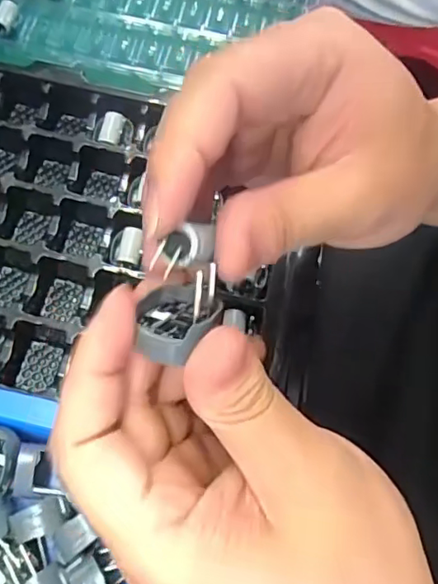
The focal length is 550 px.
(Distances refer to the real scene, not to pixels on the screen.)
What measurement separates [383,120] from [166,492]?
12.9 cm

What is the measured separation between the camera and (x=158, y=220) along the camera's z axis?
150 millimetres

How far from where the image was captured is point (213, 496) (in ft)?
0.538

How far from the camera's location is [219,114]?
0.149 meters

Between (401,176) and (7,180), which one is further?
(7,180)

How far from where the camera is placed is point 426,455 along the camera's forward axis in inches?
12.62

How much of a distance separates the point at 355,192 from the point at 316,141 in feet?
0.069

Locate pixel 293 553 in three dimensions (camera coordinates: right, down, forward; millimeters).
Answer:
(19, 69, 158)

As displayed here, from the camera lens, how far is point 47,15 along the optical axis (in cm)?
36.7

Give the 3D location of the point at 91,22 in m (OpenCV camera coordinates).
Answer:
(-0.091, -0.193, 0.370)

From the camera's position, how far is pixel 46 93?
0.334 m

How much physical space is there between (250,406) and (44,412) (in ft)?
0.480

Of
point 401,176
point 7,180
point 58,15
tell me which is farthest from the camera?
point 58,15

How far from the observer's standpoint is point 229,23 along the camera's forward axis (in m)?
0.380

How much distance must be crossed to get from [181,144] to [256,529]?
0.350 feet

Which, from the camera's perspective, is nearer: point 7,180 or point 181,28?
point 7,180

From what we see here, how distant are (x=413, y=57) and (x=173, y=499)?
845 mm

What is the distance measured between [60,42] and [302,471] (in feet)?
1.078

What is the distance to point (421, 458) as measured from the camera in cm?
32.2

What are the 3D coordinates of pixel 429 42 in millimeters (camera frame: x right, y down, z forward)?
(308, -370, 804)

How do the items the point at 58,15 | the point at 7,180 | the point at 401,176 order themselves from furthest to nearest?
the point at 58,15
the point at 7,180
the point at 401,176

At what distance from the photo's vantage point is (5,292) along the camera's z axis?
31.4 centimetres
